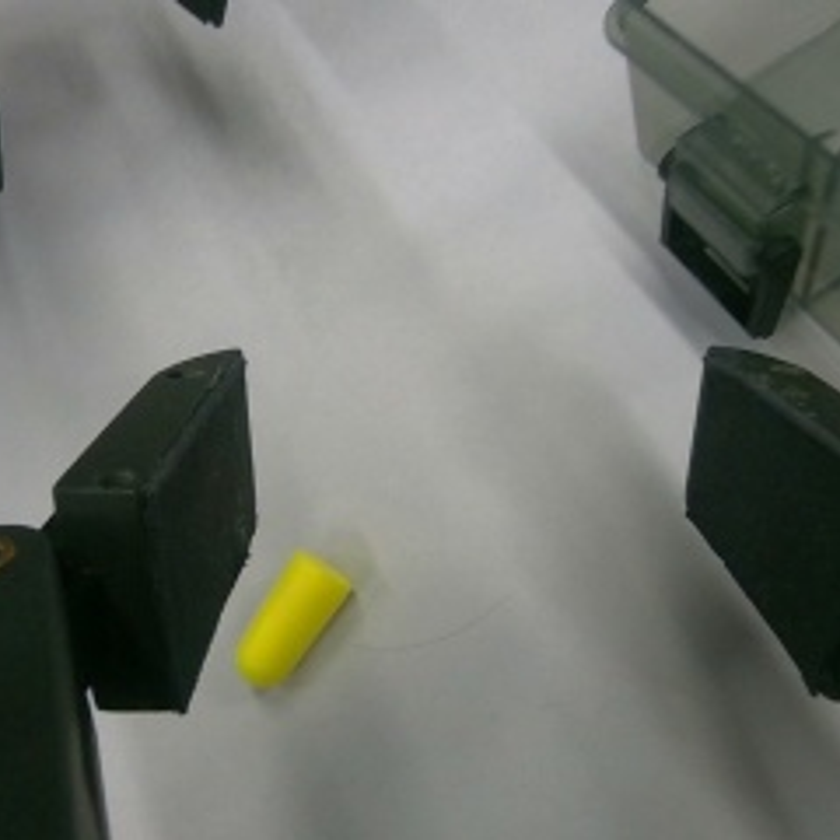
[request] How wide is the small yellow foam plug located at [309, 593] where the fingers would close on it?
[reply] 10 mm
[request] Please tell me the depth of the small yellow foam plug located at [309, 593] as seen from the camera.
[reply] 132 mm
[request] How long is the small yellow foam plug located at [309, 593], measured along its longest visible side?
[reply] 24 mm
